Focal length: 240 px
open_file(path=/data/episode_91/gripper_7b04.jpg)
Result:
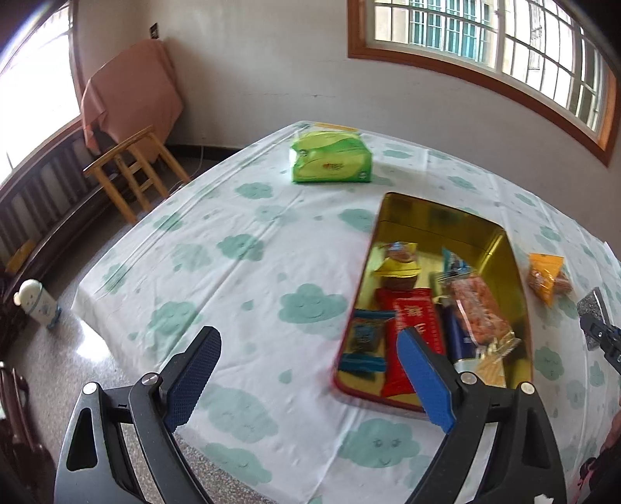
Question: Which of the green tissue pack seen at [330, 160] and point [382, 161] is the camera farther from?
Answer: Point [382, 161].

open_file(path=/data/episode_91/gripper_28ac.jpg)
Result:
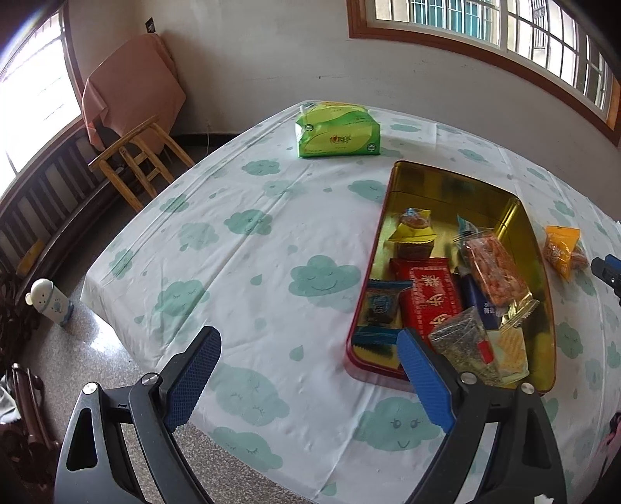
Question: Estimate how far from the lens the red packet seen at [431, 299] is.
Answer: 182 mm.

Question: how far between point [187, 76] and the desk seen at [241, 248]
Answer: 2131 mm.

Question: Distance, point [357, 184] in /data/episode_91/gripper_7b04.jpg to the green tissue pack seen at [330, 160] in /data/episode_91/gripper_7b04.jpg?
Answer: 60 mm.

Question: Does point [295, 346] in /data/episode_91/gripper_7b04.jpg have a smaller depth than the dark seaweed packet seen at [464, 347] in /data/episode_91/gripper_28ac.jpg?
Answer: No.

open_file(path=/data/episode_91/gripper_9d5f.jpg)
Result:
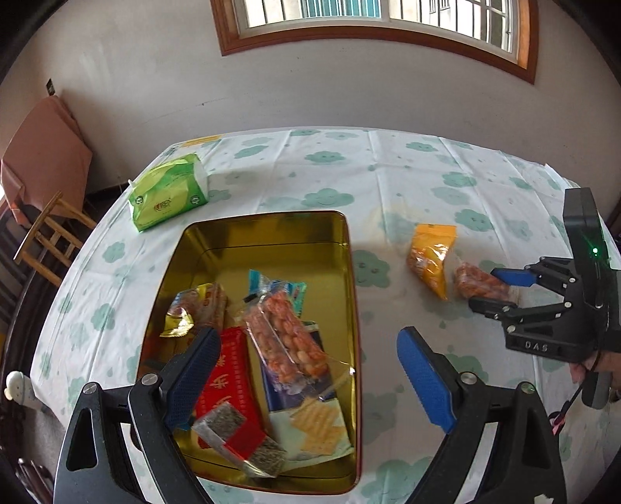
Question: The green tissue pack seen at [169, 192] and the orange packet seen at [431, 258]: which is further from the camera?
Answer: The green tissue pack.

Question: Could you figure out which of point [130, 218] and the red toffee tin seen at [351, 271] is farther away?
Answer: Point [130, 218].

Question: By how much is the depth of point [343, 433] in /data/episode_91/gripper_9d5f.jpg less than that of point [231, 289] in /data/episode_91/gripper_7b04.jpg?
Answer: 109 mm.

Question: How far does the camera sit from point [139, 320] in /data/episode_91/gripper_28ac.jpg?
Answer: 209 mm.

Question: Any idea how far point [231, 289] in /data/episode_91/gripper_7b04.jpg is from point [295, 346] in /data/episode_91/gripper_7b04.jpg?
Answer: 97 mm.

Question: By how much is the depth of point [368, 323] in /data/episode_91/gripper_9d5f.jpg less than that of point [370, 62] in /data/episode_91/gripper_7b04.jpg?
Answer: 635 mm.

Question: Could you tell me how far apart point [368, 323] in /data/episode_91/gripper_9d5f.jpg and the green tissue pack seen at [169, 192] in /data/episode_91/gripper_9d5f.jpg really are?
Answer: 322 mm.

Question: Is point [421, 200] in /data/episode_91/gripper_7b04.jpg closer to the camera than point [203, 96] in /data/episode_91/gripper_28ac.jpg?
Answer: Yes.

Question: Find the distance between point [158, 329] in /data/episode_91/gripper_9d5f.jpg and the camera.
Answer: 183 mm.

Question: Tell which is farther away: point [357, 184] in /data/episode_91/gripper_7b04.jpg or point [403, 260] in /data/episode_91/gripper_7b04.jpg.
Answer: Point [357, 184] in /data/episode_91/gripper_7b04.jpg.

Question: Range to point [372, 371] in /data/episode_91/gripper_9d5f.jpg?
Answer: 183 mm.

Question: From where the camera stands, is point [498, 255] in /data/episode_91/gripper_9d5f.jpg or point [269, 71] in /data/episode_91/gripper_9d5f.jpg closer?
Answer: Point [498, 255] in /data/episode_91/gripper_9d5f.jpg.

